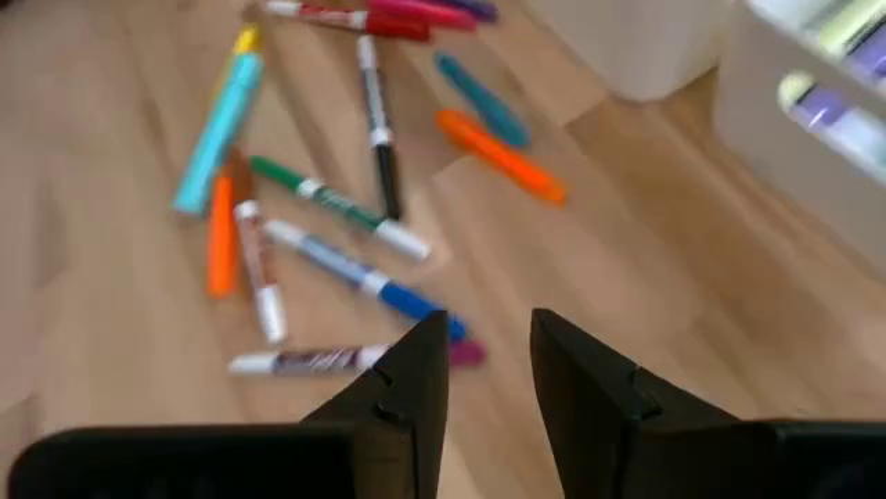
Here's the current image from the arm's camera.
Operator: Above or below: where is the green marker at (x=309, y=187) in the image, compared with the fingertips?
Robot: Above
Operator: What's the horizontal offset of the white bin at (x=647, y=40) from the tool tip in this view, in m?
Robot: 0.073 m right
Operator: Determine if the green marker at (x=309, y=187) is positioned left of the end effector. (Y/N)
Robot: Y
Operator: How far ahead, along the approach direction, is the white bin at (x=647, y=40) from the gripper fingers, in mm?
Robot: Roughly 114 mm
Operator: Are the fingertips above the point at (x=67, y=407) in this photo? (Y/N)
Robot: Y
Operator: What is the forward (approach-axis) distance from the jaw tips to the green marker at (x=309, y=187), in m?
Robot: Roughly 0.164 m
